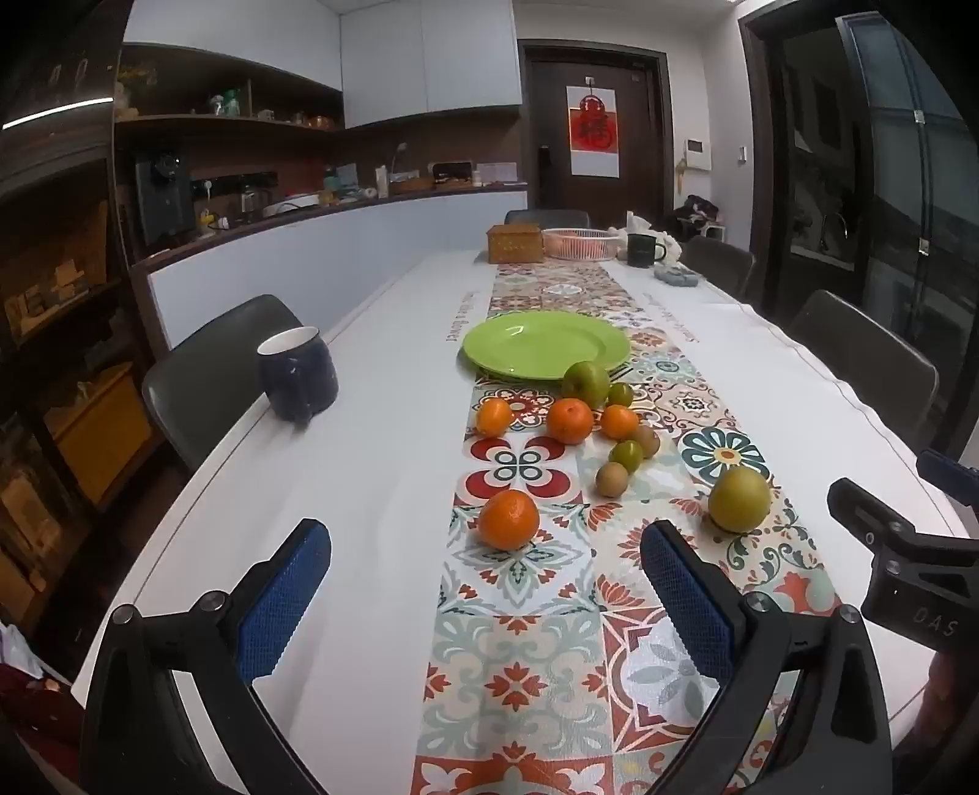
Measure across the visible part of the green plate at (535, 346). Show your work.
Actual span ≈ 21.8 cm
Opposite edges: (462, 345), (629, 345)
Apparent span = 629 - 462 = 167 px
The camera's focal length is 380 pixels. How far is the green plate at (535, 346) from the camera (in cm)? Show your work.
Distance from the camera = focal length * actual span / apparent span = 380 * 21.8 / 167 = 49.6 cm
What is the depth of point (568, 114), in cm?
183.0
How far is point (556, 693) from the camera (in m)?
0.157
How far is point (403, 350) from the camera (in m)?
0.534
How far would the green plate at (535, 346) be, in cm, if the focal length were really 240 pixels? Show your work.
Distance from the camera = focal length * actual span / apparent span = 240 * 21.8 / 167 = 31.3 cm
